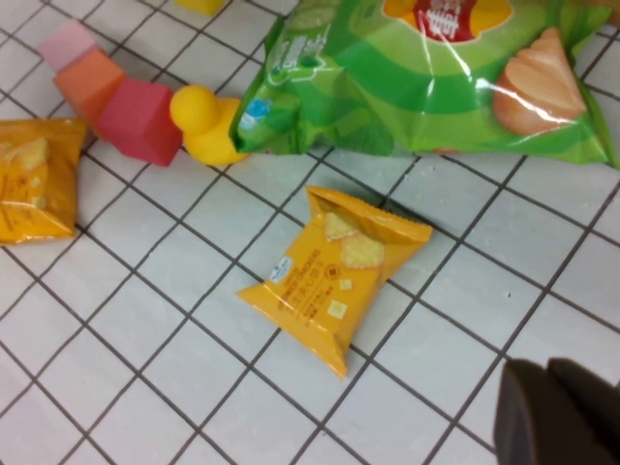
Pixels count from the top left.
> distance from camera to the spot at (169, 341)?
about 314 millimetres
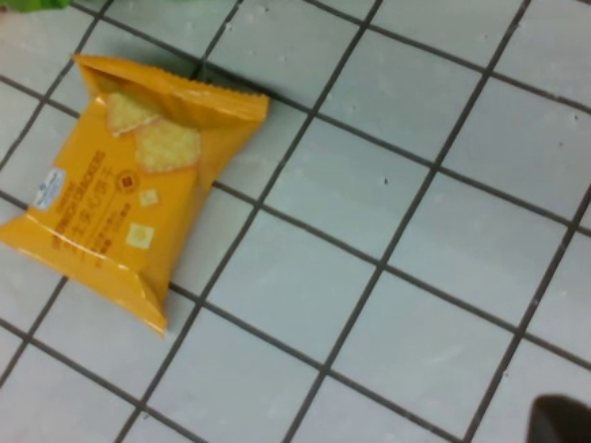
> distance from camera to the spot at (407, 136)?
about 285 millimetres
